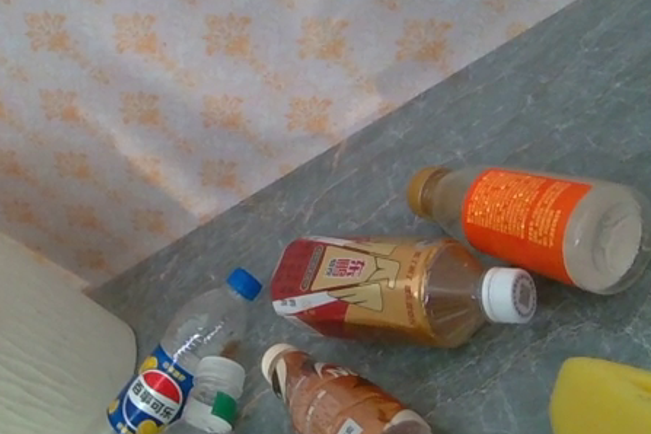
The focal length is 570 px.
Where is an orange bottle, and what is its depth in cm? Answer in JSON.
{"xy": [583, 233], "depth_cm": 28.1}
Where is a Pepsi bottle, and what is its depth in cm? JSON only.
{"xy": [207, 328], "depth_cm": 48.8}
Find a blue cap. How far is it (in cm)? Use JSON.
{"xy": [239, 278], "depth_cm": 50.0}
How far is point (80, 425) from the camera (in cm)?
56.2
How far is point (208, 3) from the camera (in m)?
0.541
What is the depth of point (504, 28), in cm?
51.7
